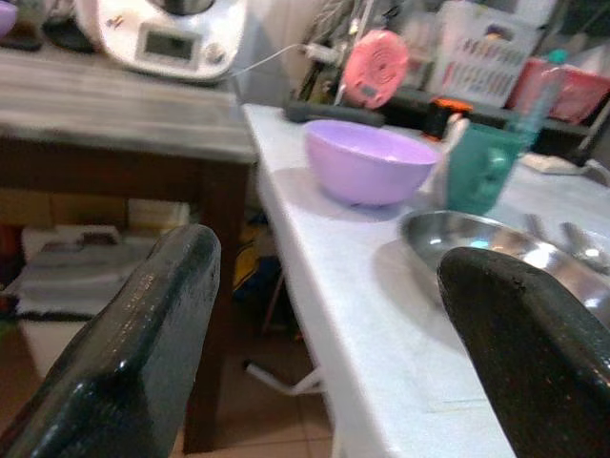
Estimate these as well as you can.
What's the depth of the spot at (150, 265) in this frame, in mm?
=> 75 mm
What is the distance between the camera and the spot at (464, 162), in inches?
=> 15.9 in
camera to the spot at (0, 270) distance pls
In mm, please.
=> 1009 mm
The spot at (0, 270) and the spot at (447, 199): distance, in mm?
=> 1129 mm
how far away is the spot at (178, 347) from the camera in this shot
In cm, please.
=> 7.1 cm
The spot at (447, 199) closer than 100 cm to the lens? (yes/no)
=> yes
